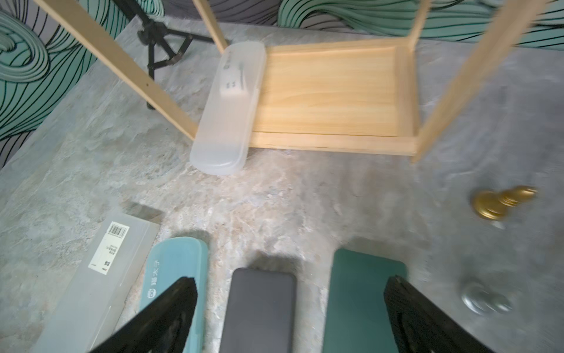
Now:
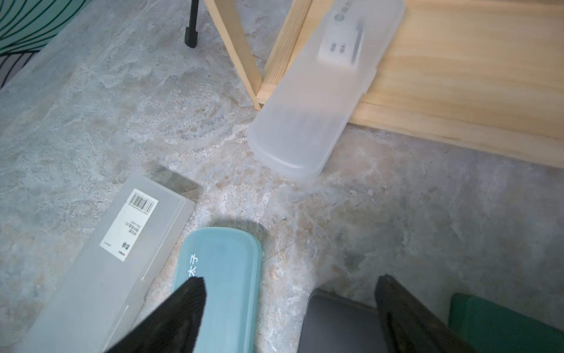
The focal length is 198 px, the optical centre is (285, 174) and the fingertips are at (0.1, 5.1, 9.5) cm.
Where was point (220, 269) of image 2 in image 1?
[177, 268]
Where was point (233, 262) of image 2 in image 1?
[185, 260]
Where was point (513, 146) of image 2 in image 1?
[362, 145]
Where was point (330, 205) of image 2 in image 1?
[254, 208]
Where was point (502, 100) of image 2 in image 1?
[353, 116]
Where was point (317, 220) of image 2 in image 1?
[246, 220]
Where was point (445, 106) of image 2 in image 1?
[319, 126]
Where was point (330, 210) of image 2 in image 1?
[254, 211]
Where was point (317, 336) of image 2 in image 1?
[237, 295]
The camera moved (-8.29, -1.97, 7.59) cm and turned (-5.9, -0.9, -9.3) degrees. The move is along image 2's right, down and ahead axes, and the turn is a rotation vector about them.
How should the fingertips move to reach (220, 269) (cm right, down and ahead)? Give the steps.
In image 1: (177, 268)
Lens distortion: small
With the camera's turn undone = (177, 268) rotated by (5.9, 0.9, 9.3) degrees = (173, 226)
Shift in x = 173 - 220 = -47 px
Pixels from centre = 173 - 285 = -112 px
Depth = (focal length * move right - pixels from centre * move ahead) / shift = (198 * (-8.29) - (-112) * 7.59) / (-47) = (-1641.42 - (-850.08)) / (-47) = -791.34 / (-47) = 16.8 cm
Right of the camera ≈ -5.6 cm
Down from the camera ≈ 7.5 cm
From the fingertips = (right, down, depth) - fingertips = (-5.6, 7.5, 16.8) - (0.1, 5.1, 9.5) = (-5.7, 2.4, 7.3) cm
Between the fingers? no
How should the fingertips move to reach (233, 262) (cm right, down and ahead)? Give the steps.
In image 1: (185, 260)
Lens distortion: small
With the camera's turn undone = (185, 260) rotated by (5.9, 0.9, 9.3) degrees = (182, 220)
Shift in x = 182 - 233 = -51 px
Pixels from centre = 182 - 285 = -103 px
Depth = (focal length * move right - pixels from centre * move ahead) / shift = (198 * (-8.29) - (-103) * 7.59) / (-51) = (-1641.42 - (-781.77)) / (-51) = -859.65 / (-51) = 16.9 cm
Right of the camera ≈ -4.4 cm
Down from the camera ≈ 7.0 cm
From the fingertips = (right, down, depth) - fingertips = (-4.4, 7.0, 16.9) - (0.1, 5.1, 9.5) = (-4.5, 1.9, 7.4) cm
Between the fingers? no
